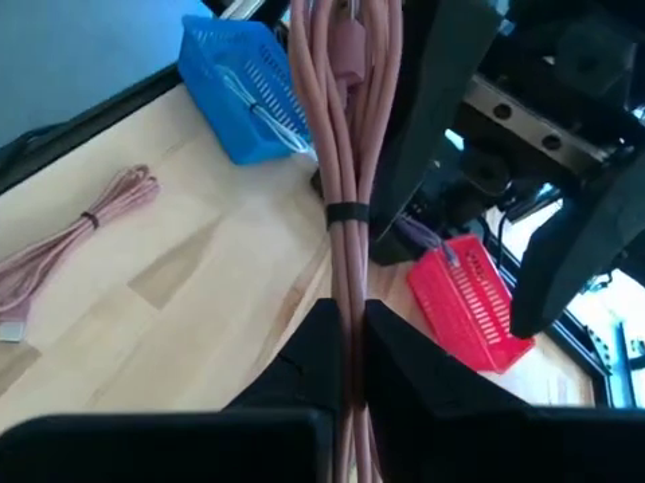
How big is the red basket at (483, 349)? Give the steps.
Real size ≈ 14.7 cm
Edges: (438, 250), (502, 372)
Size in pixels = √((502 - 438)² + (372 - 250)²) = 138 px
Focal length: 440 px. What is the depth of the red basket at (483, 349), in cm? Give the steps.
Distance = focal length · real size / size in pixels = 440 · 14.7 / 138 = 46.9 cm
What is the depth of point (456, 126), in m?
0.179
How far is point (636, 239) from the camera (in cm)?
15.5
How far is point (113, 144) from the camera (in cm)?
36.8
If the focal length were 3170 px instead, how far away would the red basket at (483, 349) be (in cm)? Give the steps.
Distance = focal length · real size / size in pixels = 3170 · 14.7 / 138 = 337.7 cm
